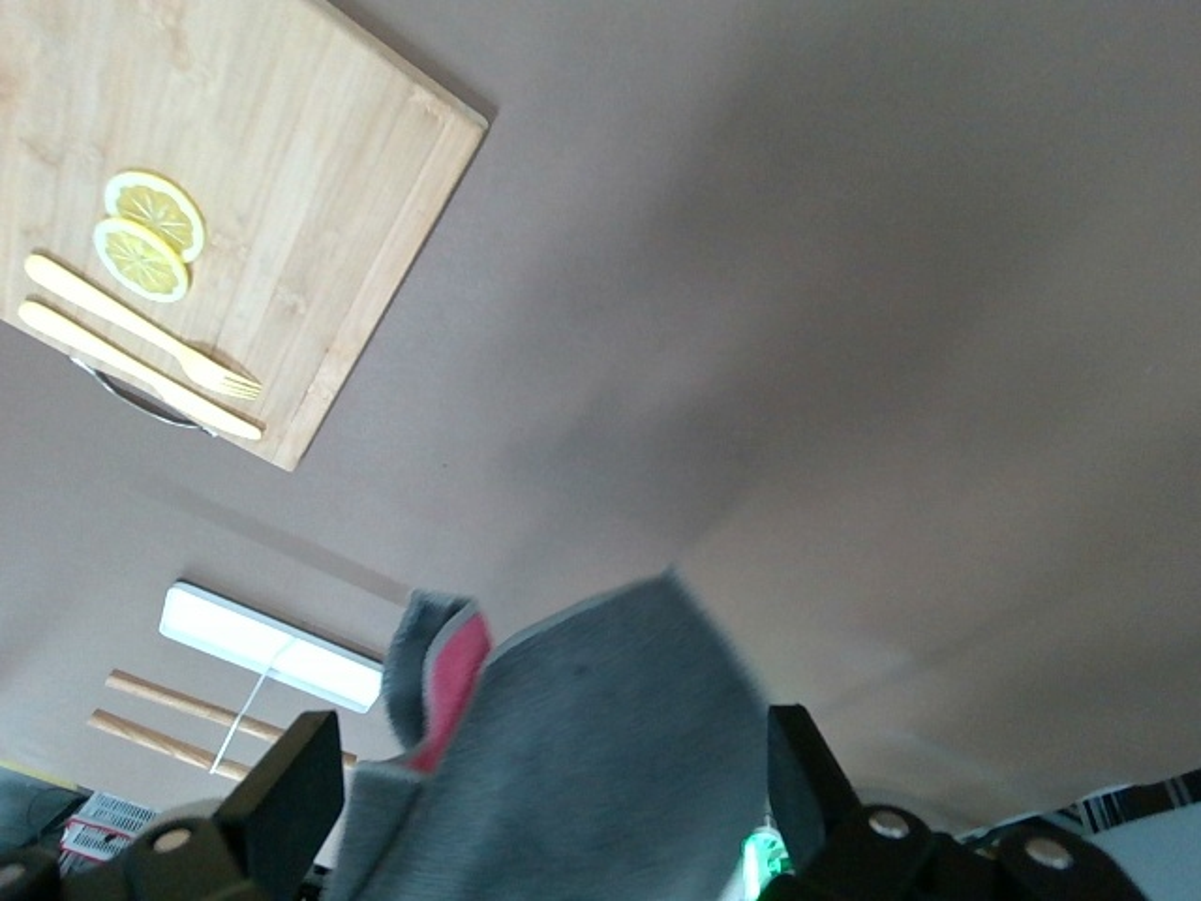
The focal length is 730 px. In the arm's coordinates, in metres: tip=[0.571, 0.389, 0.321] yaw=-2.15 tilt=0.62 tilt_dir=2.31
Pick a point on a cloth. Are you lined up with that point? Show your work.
Cloth: pixel (603, 770)
Spot straight below the gripper: (674, 194)
Error right in the picture ≈ 0.004 m
Error up in the picture ≈ -0.097 m
Picture right, in the arm's axes = (cos(yaw), sin(yaw)) = (cos(-2.15), sin(-2.15)) = (-0.547, -0.837)
Picture up, in the arm's axes = (-sin(yaw), cos(yaw)) = (0.837, -0.547)
Move = error right × picture right + error up × picture up = 0.004 × (-0.547, -0.837) + (-0.097) × (0.837, -0.547) = (-0.083, 0.050) m
Goal = tip + move = (0.571, 0.389) + (-0.083, 0.050) = (0.488, 0.439) m
Distance to move = √((-0.083)² + 0.050²) = 0.097 m
Lined up (within 0.02 m)? 0.097 ≥ 0.02, so no
